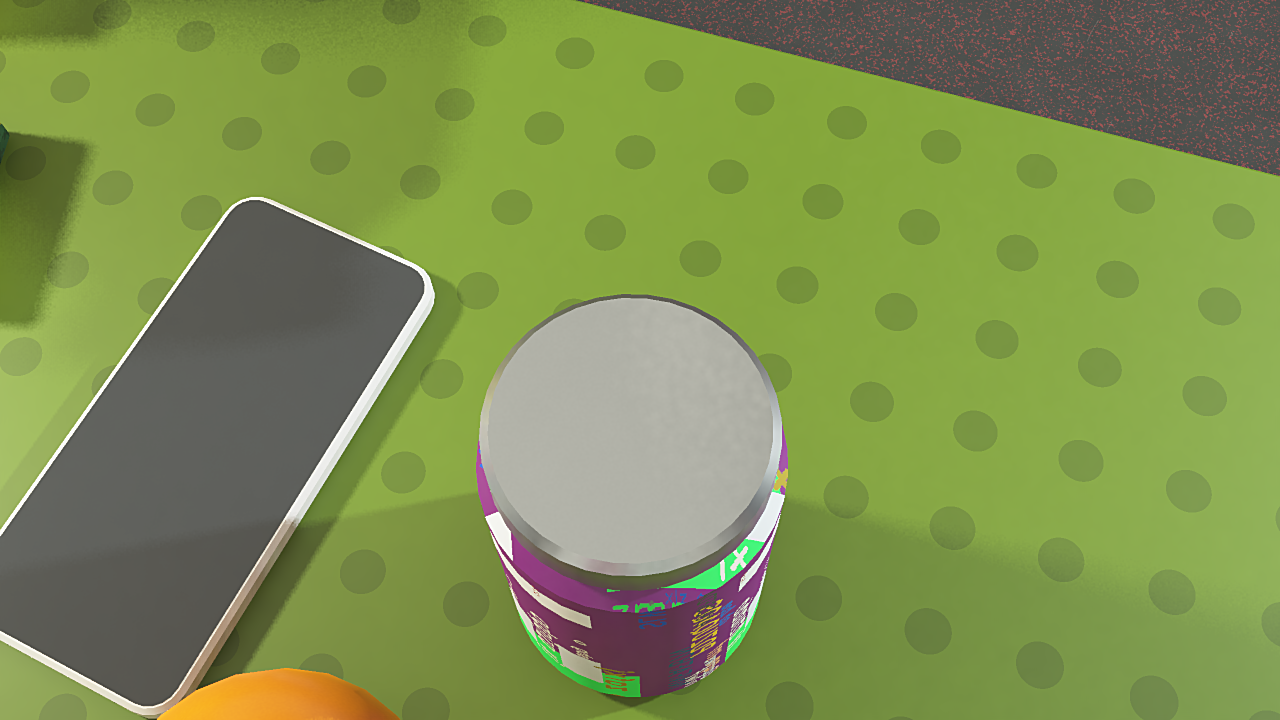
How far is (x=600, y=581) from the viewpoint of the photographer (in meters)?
0.289

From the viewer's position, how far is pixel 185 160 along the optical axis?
45.9 centimetres

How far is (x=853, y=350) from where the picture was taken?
428mm

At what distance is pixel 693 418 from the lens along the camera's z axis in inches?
11.62

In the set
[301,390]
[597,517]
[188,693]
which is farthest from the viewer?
[301,390]

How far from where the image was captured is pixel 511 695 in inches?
15.21

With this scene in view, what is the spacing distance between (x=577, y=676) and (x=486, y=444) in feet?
0.342

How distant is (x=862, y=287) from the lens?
1.434ft

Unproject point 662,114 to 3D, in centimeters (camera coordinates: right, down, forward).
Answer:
(0.7, -8.0, 46.4)

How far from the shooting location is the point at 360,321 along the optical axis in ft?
1.394

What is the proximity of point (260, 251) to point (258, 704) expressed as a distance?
162mm

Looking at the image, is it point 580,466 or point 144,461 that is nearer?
point 580,466

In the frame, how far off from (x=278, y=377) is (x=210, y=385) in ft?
0.065

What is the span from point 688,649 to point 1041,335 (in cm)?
16.1

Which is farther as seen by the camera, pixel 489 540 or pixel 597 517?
pixel 489 540

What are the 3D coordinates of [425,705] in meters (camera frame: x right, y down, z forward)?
(-0.058, 0.094, 0.385)

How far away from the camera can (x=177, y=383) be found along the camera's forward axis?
417mm
